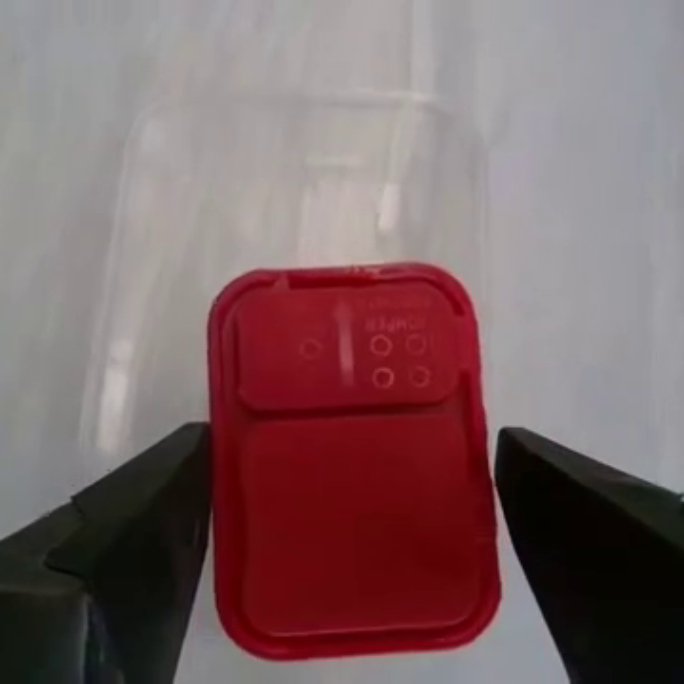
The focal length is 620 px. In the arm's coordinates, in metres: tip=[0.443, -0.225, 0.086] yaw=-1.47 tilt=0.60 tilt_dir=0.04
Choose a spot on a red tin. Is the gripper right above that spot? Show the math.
Red tin: pixel (354, 456)
Going straight down, the gripper lands at: (361, 450)
Error right in the picture ≈ -0.002 m
Error up in the picture ≈ -0.002 m
Picture right, in the arm's axes = (cos(yaw), sin(yaw)) = (cos(-1.47), sin(-1.47)) = (0.101, -0.995)
Picture up, in the arm's axes = (-sin(yaw), cos(yaw)) = (0.995, 0.101)
Move = error right · picture right + error up · picture up = -0.002 · (0.101, -0.995) + (-0.002) · (0.995, 0.101) = (-0.002, 0.002) m
Target = tip + move = (0.443, -0.225) + (-0.002, 0.002) = (0.441, -0.223) m
Distance to move = √((-0.002)² + 0.002²) = 0.003 m
Lined up (within 0.02 m)? 0.003 < 0.02, so yes
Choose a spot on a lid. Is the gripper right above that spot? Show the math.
Lid: pixel (253, 474)
Going straight down, the gripper lands at: (361, 450)
Error right in the picture ≈ -0.019 m
Error up in the picture ≈ -0.004 m
Picture right, in the arm's axes = (cos(yaw), sin(yaw)) = (cos(-1.47), sin(-1.47)) = (0.101, -0.995)
Picture up, in the arm's axes = (-sin(yaw), cos(yaw)) = (0.995, 0.101)
Move = error right · picture right + error up · picture up = -0.019 · (0.101, -0.995) + (-0.004) · (0.995, 0.101) = (-0.006, 0.019) m
Target = tip + move = (0.443, -0.225) + (-0.006, 0.019) = (0.437, -0.206) m
Distance to move = √((-0.006)² + 0.019²) = 0.01992 m
Lined up (within 0.02 m)? 0.01992 < 0.02, so yes
